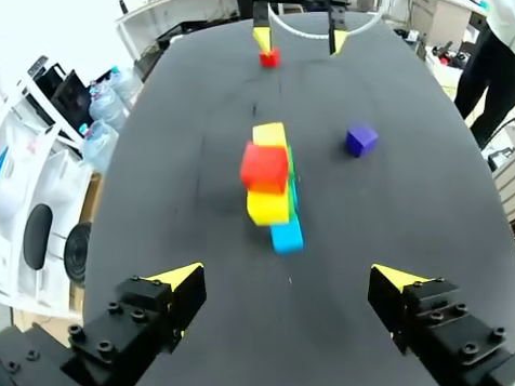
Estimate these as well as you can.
In a mirror-image copy of the picture, is the purple cube at (360, 141) farther left than the loose red cube at (268, 58)? Format: JSON Answer: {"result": "yes"}
If the loose red cube at (268, 58) stays put and the purple cube at (360, 141) is nudged so they separate, which way is the purple cube at (360, 141) nudged, right or left, as the camera sees it? Format: JSON Answer: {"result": "right"}
Is it correct to say that the loose red cube at (268, 58) sits farther from the camera than the purple cube at (360, 141)? Format: JSON Answer: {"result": "yes"}
Does `assert z(the purple cube at (360, 141)) <= z(the placed red cube at (264, 167))` pass, with z the distance along the camera's optical axis? Format: JSON Answer: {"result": "no"}
